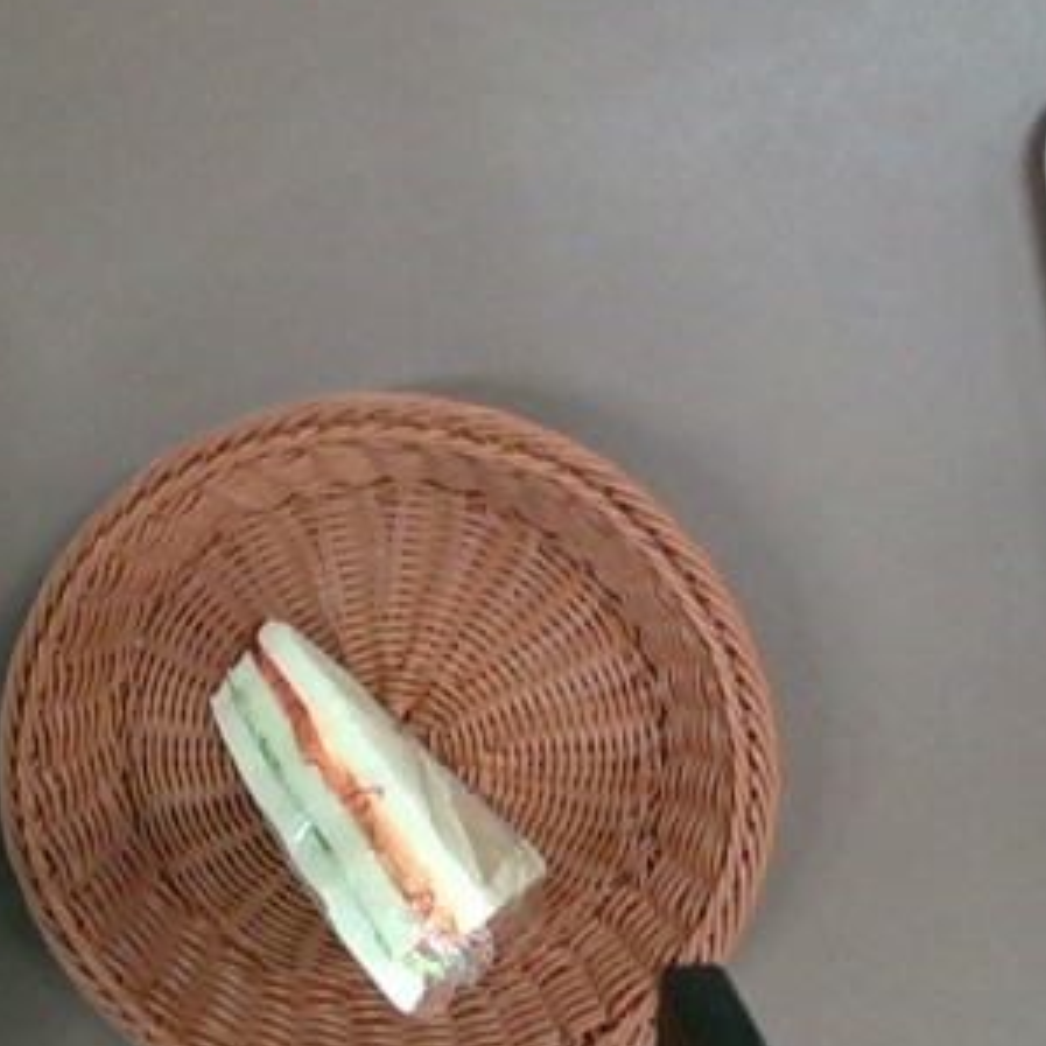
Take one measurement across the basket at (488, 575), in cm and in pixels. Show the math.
Real size ≈ 29.1 cm
Edges: (1, 766), (774, 766)
Size in the image = 774 - 1 = 773 px
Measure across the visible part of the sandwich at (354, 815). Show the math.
Real size ≈ 6.4 cm
Edges: (301, 872), (421, 745)
Size in the image = sqrt((421 - 301)^2 + (872 - 745)^2) = 175 px
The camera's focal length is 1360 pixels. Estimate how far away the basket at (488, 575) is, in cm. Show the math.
Depth = focal length * real size / size in the image = 1360 * 29.1 / 773 = 51.2 cm
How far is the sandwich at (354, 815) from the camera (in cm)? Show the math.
Depth = focal length * real size / size in the image = 1360 * 6.4 / 175 = 49.7 cm
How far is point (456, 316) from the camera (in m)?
0.532
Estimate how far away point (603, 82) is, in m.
0.514
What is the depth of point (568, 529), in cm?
52.4
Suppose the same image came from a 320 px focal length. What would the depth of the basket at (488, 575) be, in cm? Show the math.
Depth = focal length * real size / size in the image = 320 * 29.1 / 773 = 12.0 cm
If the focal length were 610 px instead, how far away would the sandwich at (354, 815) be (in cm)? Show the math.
Depth = focal length * real size / size in the image = 610 * 6.4 / 175 = 22.3 cm
